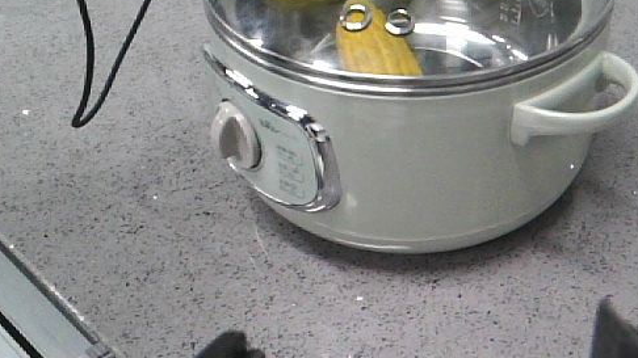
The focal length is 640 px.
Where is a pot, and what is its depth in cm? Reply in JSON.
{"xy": [428, 79], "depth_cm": 30.2}
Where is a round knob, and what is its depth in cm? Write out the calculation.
Location: (235, 139)
Edges: (214, 117), (259, 162)
Size in the image = sqrt((259 - 214)**2 + (162 - 117)**2) = 64 px
Actual size ~ 3.4 cm
Depth = focal length * actual size / size in the image = 640 * 3.4 / 64 = 34.0 cm
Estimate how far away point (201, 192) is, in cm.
44.9
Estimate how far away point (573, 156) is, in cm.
37.8
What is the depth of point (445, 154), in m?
0.326
